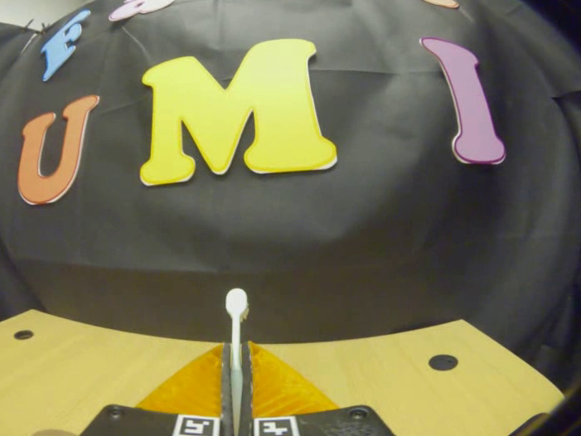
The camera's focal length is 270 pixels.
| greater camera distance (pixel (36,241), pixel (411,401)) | pixel (36,241) |
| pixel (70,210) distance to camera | 0.42 m |
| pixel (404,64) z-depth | 0.40 m |
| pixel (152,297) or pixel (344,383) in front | pixel (344,383) |
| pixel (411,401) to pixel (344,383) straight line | 0.12 m |
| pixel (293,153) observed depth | 0.42 m |
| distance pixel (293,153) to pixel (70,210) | 0.48 m |
